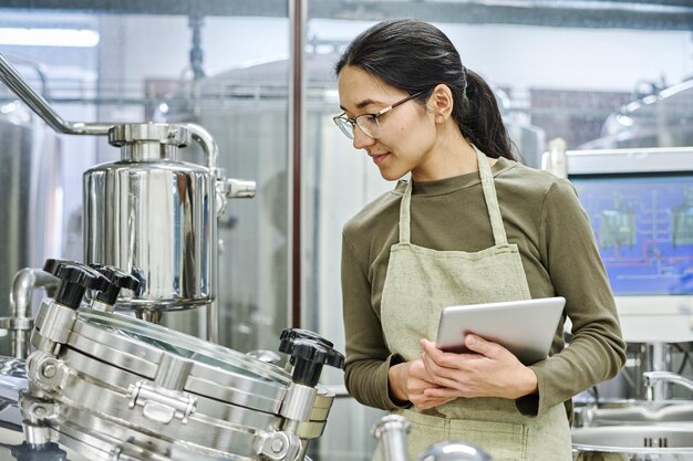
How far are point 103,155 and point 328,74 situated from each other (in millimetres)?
717

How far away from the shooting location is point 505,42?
10.1 feet

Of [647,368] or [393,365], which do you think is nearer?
[393,365]

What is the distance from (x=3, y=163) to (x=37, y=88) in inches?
9.8

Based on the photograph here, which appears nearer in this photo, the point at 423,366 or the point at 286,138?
the point at 423,366

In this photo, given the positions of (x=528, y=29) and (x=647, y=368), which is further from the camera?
(x=528, y=29)

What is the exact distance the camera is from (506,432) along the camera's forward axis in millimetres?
1324

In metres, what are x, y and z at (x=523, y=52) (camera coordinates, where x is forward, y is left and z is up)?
(3.08, -0.55, 0.56)

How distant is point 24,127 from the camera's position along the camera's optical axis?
2729 mm

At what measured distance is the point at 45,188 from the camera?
279 centimetres

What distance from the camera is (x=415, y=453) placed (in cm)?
137

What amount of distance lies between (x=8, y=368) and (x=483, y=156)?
0.72m

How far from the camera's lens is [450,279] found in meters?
1.36

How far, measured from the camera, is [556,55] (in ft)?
10.1

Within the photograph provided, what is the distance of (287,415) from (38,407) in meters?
0.29

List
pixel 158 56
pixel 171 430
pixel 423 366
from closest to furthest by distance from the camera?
pixel 171 430, pixel 423 366, pixel 158 56

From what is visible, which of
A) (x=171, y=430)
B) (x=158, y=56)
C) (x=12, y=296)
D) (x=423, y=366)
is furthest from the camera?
(x=158, y=56)

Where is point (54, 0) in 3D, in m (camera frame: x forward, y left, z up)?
(2.86, 0.85, 0.67)

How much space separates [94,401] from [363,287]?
526mm

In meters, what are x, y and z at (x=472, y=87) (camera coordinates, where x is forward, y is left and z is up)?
(1.46, -0.19, 0.21)

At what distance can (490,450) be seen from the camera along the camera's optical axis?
1.32 m

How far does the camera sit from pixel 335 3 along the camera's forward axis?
305 centimetres

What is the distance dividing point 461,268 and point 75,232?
1752 mm
